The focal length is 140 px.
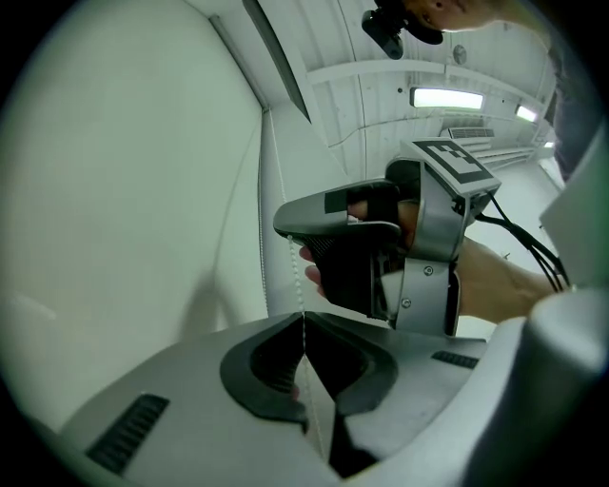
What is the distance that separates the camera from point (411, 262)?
0.092 meters

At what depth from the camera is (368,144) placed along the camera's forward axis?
1.531 metres

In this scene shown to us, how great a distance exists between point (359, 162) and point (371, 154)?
0.203 m

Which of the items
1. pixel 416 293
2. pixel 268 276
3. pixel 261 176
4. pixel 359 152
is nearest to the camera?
pixel 416 293

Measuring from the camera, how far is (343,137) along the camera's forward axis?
1.428 m

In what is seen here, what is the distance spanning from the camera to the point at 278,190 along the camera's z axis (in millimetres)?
362

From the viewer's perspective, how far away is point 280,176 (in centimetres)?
38.5

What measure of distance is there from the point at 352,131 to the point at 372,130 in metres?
0.275

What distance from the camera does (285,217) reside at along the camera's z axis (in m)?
0.129

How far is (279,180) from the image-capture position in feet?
1.245

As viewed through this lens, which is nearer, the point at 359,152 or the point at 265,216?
the point at 265,216

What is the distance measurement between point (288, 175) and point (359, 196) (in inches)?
12.52

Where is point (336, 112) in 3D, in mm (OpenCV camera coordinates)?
(333, -1370, 1175)

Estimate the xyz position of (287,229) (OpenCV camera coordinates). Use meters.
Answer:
(-0.015, -0.012, 0.127)

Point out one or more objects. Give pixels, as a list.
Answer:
- blind (124, 190)
- chain (295, 267)

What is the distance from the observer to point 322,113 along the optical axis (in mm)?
1168

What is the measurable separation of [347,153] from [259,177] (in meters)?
1.683

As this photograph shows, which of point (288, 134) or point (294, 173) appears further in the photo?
point (288, 134)
